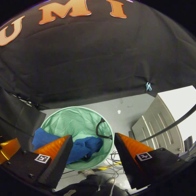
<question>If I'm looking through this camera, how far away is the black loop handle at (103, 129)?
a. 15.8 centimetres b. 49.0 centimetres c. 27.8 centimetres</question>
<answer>b</answer>
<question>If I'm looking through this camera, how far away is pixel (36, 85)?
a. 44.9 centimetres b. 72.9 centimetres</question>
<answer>b</answer>
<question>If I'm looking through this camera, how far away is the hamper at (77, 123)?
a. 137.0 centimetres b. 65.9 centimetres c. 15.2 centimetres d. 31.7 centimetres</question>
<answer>b</answer>
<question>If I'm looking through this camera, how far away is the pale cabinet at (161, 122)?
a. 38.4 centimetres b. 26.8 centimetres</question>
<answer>a</answer>
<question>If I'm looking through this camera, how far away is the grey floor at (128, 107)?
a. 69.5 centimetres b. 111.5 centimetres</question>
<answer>b</answer>
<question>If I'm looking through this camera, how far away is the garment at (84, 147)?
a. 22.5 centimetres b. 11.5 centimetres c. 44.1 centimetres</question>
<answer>c</answer>
